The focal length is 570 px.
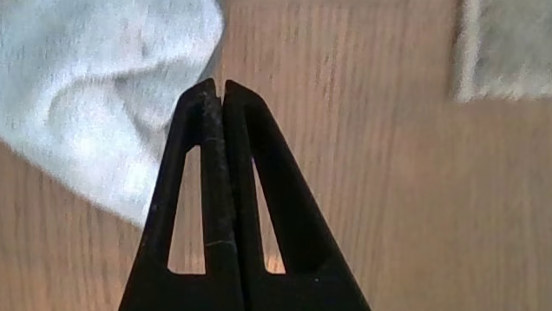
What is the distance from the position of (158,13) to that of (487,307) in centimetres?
28.7

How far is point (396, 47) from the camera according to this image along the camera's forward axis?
1.072 ft

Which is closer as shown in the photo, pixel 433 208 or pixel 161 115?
pixel 161 115

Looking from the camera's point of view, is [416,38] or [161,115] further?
[416,38]

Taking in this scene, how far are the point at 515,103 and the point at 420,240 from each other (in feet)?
0.321

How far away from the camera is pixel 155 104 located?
278mm

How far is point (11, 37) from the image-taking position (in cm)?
23.6

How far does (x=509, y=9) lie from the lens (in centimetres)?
32.5

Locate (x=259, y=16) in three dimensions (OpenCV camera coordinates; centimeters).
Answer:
(-1.0, -7.5, 30.8)

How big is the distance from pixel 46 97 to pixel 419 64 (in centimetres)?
20.5

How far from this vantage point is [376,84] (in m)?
0.334

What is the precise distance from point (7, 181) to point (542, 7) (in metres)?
0.313

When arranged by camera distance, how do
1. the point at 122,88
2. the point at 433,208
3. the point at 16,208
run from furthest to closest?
the point at 433,208, the point at 16,208, the point at 122,88

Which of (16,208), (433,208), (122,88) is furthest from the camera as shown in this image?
(433,208)

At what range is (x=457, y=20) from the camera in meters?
0.325

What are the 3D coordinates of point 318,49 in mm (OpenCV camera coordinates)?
(21, -59, 320)

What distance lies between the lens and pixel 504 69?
0.337m

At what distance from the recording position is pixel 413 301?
39.3 cm

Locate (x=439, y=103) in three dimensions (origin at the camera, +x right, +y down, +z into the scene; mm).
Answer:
(90, -30, 344)

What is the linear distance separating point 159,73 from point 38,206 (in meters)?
0.122

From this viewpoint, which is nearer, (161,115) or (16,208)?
(161,115)

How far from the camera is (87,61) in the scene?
9.40 inches
